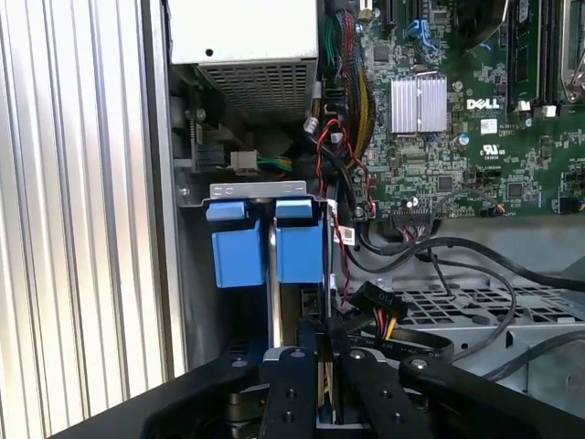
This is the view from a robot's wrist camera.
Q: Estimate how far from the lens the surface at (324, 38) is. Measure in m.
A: Roughly 0.257 m.
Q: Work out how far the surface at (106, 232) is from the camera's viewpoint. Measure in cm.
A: Maybe 32.9 cm.
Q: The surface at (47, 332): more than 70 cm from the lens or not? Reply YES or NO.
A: NO.
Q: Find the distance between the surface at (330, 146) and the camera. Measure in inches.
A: Close to 9.2 in.
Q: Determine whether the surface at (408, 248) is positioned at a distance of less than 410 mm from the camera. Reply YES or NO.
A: YES.
